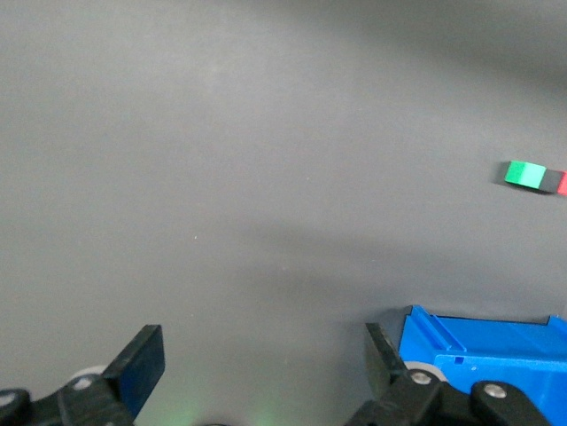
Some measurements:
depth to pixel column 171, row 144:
53.6 centimetres.
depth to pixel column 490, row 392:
9.5 centimetres.
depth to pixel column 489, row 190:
58.0 centimetres.
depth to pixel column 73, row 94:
51.1 centimetres.
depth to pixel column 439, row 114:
54.4 centimetres.
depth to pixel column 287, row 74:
52.0 centimetres.
